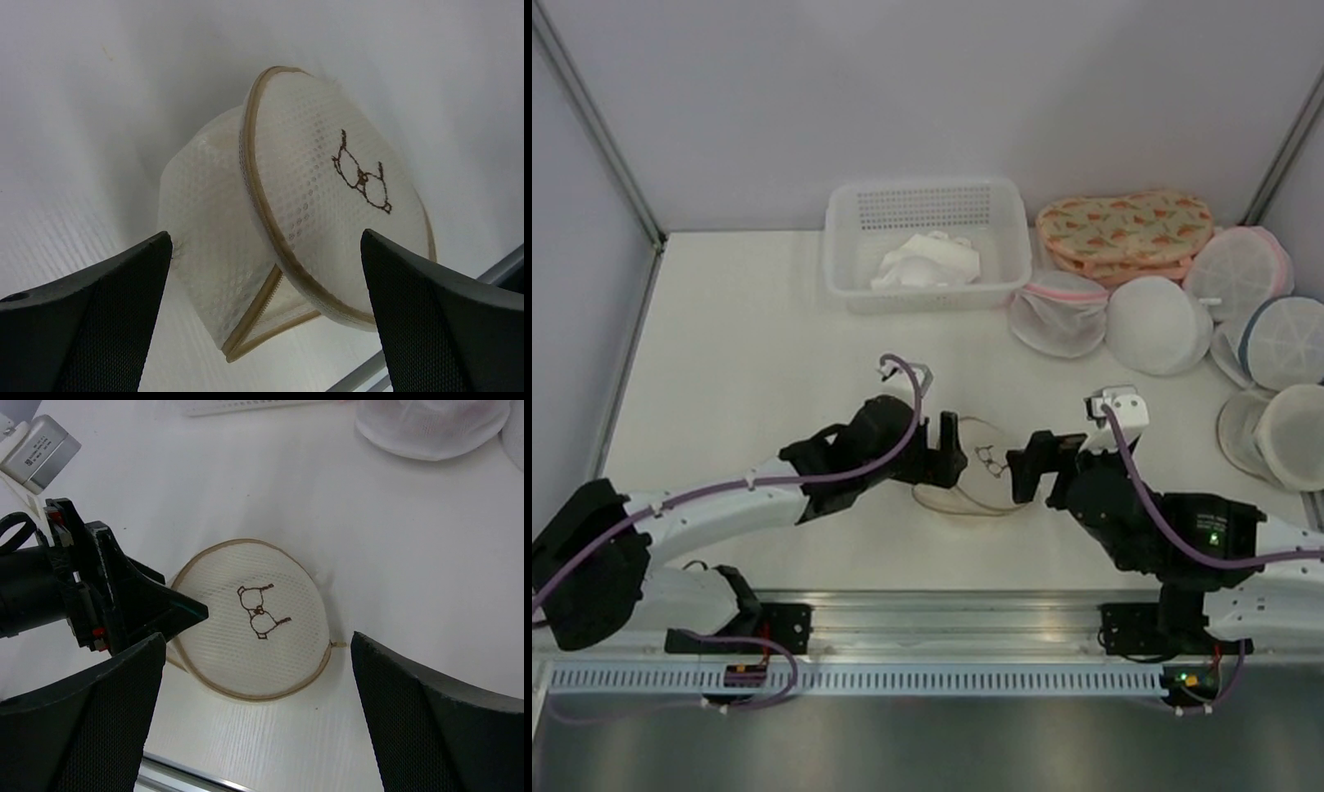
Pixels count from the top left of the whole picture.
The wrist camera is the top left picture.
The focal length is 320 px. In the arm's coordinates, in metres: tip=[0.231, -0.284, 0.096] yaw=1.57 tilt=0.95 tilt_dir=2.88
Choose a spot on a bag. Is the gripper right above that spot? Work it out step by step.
Bag: pixel (328, 187)
Spot straight below the gripper: (263, 237)
Gap right in the image ~ 0.037 m
Gap up in the image ~ 0.023 m
Image right, in the arm's axes = (cos(yaw), sin(yaw)) = (cos(1.57), sin(1.57)) = (0.001, 1.000)
Image up, in the arm's axes = (-sin(yaw), cos(yaw)) = (-1.000, 0.001)
Move = gap right * image right + gap up * image up = 0.037 * (0.001, 1.000) + 0.023 * (-1.000, 0.001) = (-0.023, 0.037) m
Goal = tip + move = (0.231, -0.284) + (-0.023, 0.037) = (0.208, -0.247) m
Distance to move = sqrt((-0.023)**2 + 0.037**2) = 0.044 m
Lined up (within 0.02 m)? 0.044 >= 0.02, so no
